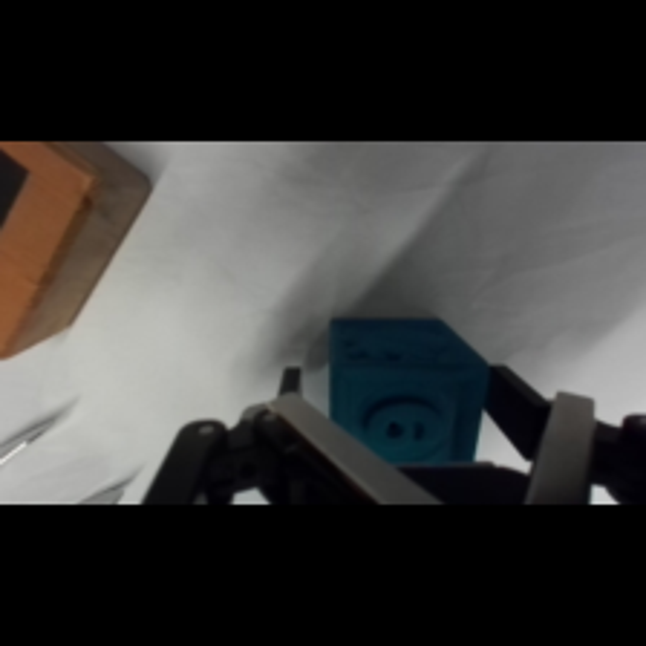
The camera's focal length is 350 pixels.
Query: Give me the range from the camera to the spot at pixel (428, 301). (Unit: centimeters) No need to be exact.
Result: Approximately 17 cm.
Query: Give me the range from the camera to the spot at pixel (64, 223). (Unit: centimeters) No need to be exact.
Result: Approximately 12 cm.
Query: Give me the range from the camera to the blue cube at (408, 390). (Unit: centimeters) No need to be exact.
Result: Approximately 13 cm.
